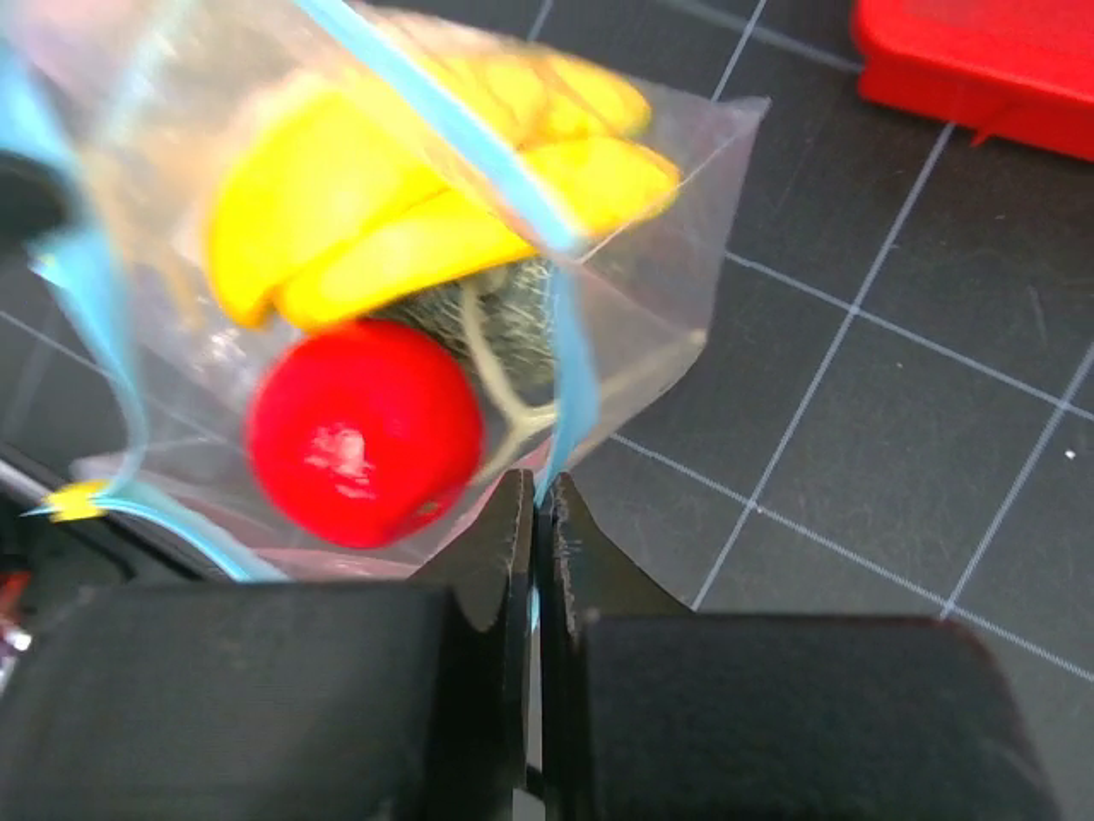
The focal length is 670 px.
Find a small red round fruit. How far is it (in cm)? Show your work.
Position in the image: (366, 435)
Endpoints: (262, 484), (467, 381)
Size in pixels = sqrt((467 - 262)^2 + (484 - 381)^2) = 229 px
Real size ≈ 7.1 cm
Depth = focal length * real size / size in pixels = 670 * 7.1 / 229 = 20.8 cm
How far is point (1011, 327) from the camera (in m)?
0.316
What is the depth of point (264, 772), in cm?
2.9
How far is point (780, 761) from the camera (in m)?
0.030
